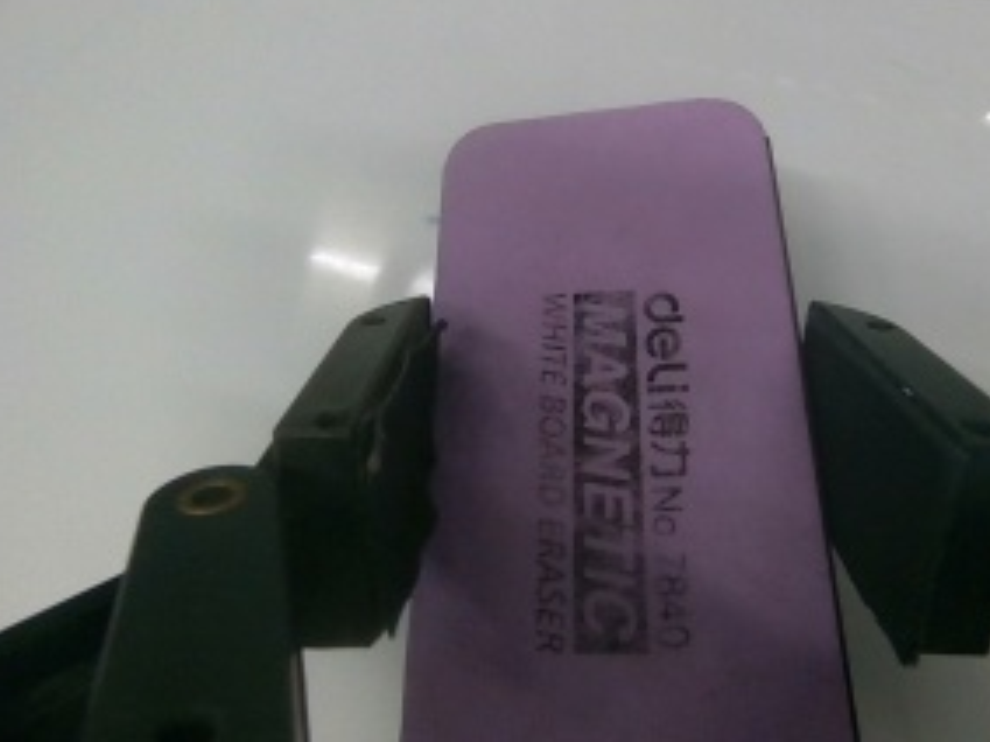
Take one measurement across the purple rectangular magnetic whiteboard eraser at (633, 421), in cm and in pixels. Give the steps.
Physical size ≈ 4.2 cm
Opposite edges: (439, 421), (806, 421)
Size in pixels = 806 - 439 = 367 px
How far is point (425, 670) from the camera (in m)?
0.080
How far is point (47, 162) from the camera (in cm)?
17.3
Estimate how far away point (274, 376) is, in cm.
14.2
